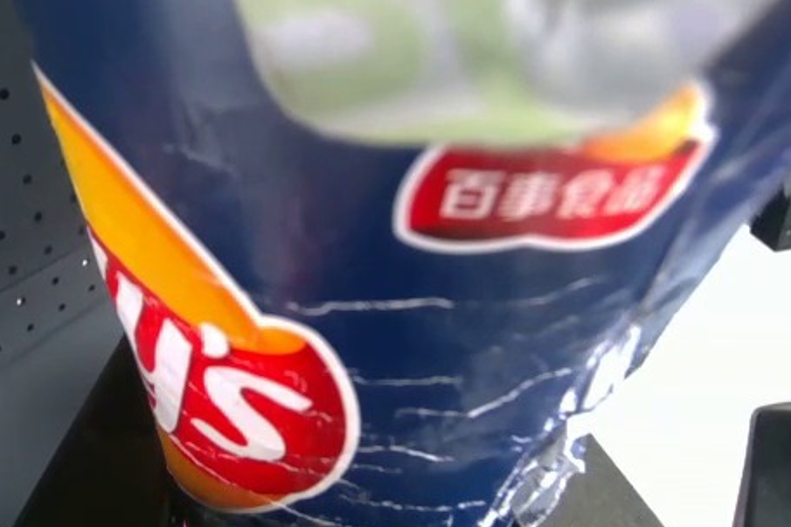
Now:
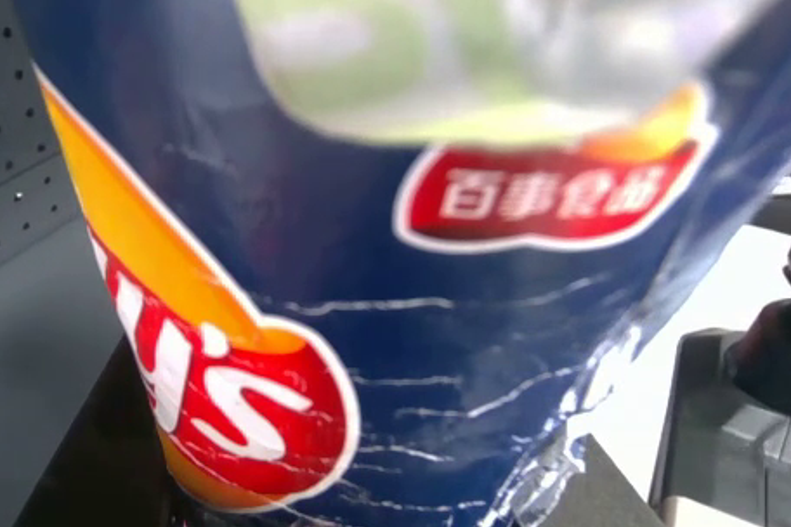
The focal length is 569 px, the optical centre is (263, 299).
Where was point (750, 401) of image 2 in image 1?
out of view
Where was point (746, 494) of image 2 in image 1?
out of view
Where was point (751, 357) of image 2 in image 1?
out of view
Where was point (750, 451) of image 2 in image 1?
out of view
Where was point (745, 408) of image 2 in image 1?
out of view
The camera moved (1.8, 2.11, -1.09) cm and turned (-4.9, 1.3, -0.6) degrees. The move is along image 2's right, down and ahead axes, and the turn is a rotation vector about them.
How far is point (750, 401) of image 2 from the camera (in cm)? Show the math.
Match in image 1: out of view, so can't triangulate
Estimated depth ≈ 44.1 cm
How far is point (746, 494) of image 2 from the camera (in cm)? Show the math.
Match in image 1: out of view, so can't triangulate
Estimated depth ≈ 39.2 cm
